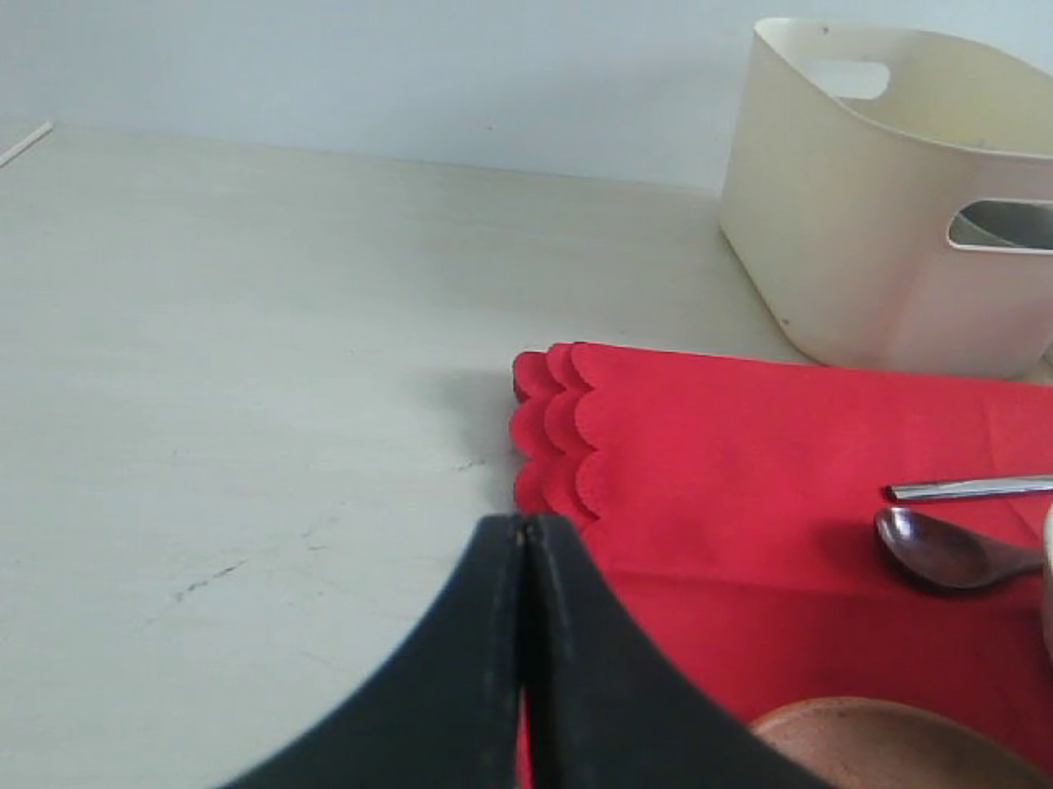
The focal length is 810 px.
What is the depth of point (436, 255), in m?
0.55
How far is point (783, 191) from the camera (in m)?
0.49
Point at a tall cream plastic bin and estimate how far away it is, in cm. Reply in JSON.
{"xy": [846, 189], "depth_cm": 42.5}
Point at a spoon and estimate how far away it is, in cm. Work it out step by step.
Position in the image: (951, 558)
Edge pixels: (878, 534), (1012, 575)
Apparent size = sqrt((1012 - 878)^2 + (575 - 534)^2) = 140 px
Actual size ≈ 6.0 cm
Depth = focal length * actual size / apparent size = 810 * 6.0 / 140 = 34.7 cm
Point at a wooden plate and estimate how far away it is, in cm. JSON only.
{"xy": [861, 743], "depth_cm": 27.7}
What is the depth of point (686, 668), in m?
0.30
